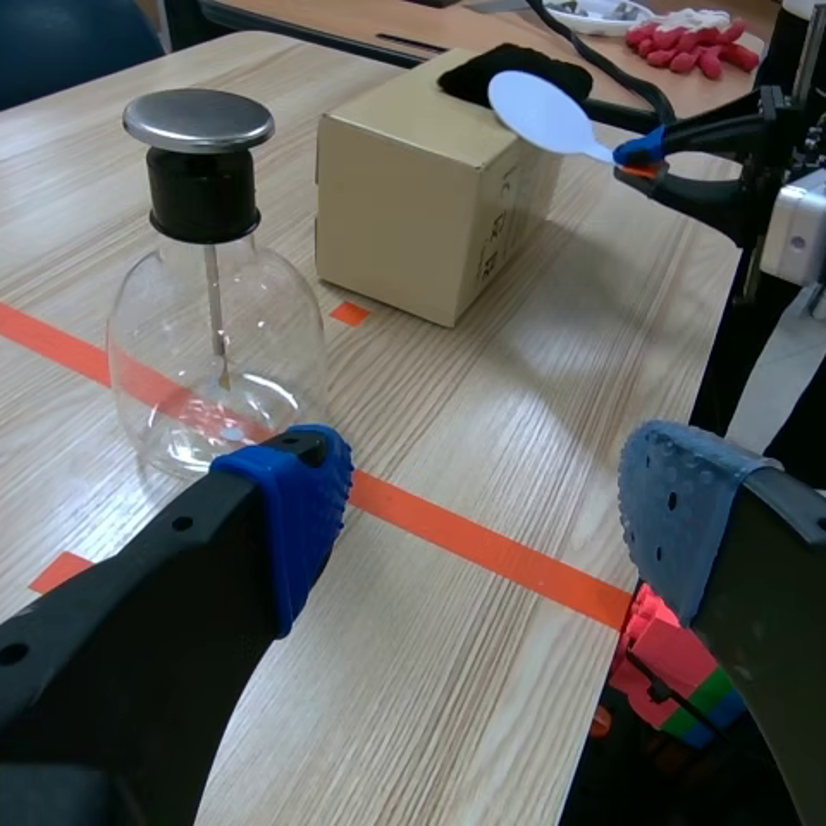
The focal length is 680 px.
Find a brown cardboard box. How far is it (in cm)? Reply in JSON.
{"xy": [432, 190], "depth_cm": 36.0}
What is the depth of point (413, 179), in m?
0.361
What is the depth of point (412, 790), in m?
0.229
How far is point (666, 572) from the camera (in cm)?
12.2
